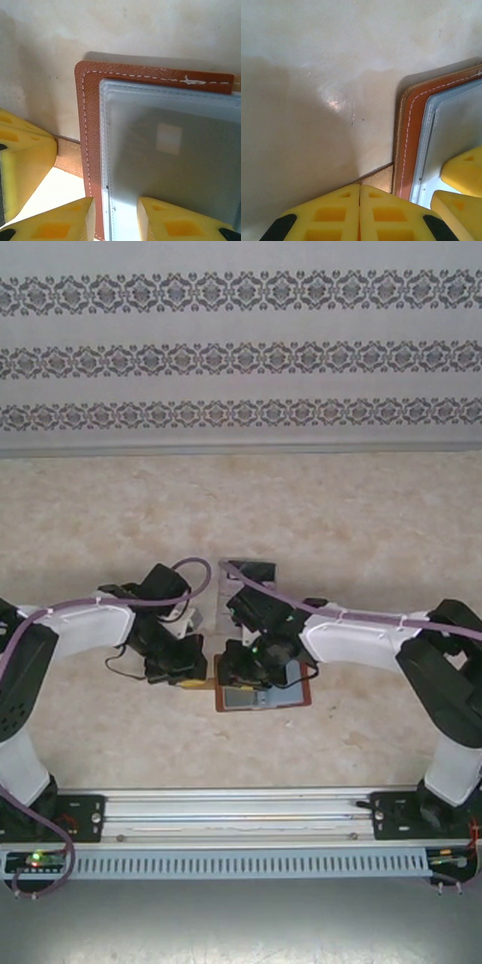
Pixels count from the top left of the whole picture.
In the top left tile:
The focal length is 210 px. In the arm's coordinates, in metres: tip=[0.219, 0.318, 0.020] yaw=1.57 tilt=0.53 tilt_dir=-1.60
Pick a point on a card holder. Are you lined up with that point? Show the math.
Card holder: pixel (89, 131)
Spot straight below the gripper: (121, 202)
Offset right in the image ≈ -0.017 m
Offset up in the image ≈ 0.031 m
Image right, in the arm's axes = (cos(yaw), sin(yaw)) = (cos(1.57), sin(1.57)) = (0.001, 1.000)
Image up, in the arm's axes = (-sin(yaw), cos(yaw)) = (-1.000, 0.001)
Move = offset right × image right + offset up × image up = -0.017 × (0.001, 1.000) + 0.031 × (-1.000, 0.001) = (-0.031, -0.017) m
Target = tip + move = (0.219, 0.318) + (-0.031, -0.017) = (0.188, 0.301) m
Distance to move = √((-0.031)² + (-0.017)²) = 0.035 m
Lined up (within 0.02 m)? 0.035 ≥ 0.02, so no
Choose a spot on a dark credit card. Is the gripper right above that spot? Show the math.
Dark credit card: pixel (195, 158)
Spot straight below the gripper: (121, 202)
Offset right in the image ≈ 0.028 m
Offset up in the image ≈ 0.033 m
Image right, in the arm's axes = (cos(yaw), sin(yaw)) = (cos(1.57), sin(1.57)) = (0.001, 1.000)
Image up, in the arm's axes = (-sin(yaw), cos(yaw)) = (-1.000, 0.001)
Move = offset right × image right + offset up × image up = 0.028 × (0.001, 1.000) + 0.033 × (-1.000, 0.001) = (-0.033, 0.028) m
Target = tip + move = (0.219, 0.318) + (-0.033, 0.028) = (0.186, 0.346) m
Distance to move = √((-0.033)² + 0.028²) = 0.043 m
Lined up (within 0.02 m)? 0.043 ≥ 0.02, so no
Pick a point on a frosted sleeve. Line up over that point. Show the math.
Frosted sleeve: pixel (121, 120)
Spot straight below the gripper: (121, 202)
Offset right in the image ≈ 0.000 m
Offset up in the image ≈ 0.041 m
Image right, in the arm's axes = (cos(yaw), sin(yaw)) = (cos(1.57), sin(1.57)) = (0.001, 1.000)
Image up, in the arm's axes = (-sin(yaw), cos(yaw)) = (-1.000, 0.001)
Move = offset right × image right + offset up × image up = 0.000 × (0.001, 1.000) + 0.041 × (-1.000, 0.001) = (-0.041, 0.000) m
Target = tip + move = (0.219, 0.318) + (-0.041, 0.000) = (0.178, 0.318) m
Distance to move = √((-0.041)² + 0.000²) = 0.041 m
Lined up before moving (within 0.02 m)? 0.041 ≥ 0.02, so no
